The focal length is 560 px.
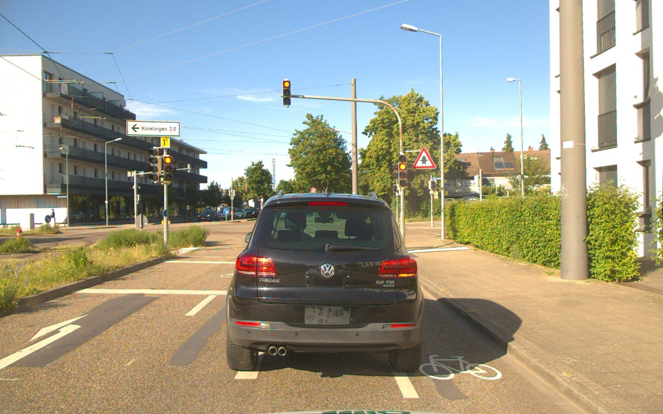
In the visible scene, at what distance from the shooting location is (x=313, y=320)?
4530mm

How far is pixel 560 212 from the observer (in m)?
12.0

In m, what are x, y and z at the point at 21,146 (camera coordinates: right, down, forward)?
(-31.36, -5.41, 55.51)

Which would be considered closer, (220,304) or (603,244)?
(220,304)

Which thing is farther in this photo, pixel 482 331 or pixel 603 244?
pixel 603 244

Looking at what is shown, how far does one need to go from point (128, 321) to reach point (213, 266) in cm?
682

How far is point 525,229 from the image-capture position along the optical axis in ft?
46.7

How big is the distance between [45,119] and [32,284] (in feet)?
172

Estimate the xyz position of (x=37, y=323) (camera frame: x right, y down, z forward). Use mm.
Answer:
(-3939, 1508, 7329)

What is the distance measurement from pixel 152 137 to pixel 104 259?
712cm

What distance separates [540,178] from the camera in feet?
204

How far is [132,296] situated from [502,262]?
903cm

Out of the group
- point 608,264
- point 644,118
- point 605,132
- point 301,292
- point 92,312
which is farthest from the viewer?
point 605,132

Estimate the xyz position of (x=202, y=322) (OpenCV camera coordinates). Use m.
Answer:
(-1.80, 1.53, 7.50)

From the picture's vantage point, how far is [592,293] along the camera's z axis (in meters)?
8.99

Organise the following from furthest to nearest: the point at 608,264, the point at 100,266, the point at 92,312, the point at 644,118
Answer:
the point at 644,118 > the point at 100,266 > the point at 608,264 > the point at 92,312

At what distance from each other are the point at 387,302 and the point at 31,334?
4472 mm

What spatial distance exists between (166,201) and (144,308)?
68.9m

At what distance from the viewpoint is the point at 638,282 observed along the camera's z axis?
10039mm

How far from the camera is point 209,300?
919cm

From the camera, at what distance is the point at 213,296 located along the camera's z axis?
9.60 m

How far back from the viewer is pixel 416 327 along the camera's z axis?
470cm

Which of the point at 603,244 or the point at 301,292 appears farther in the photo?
the point at 603,244
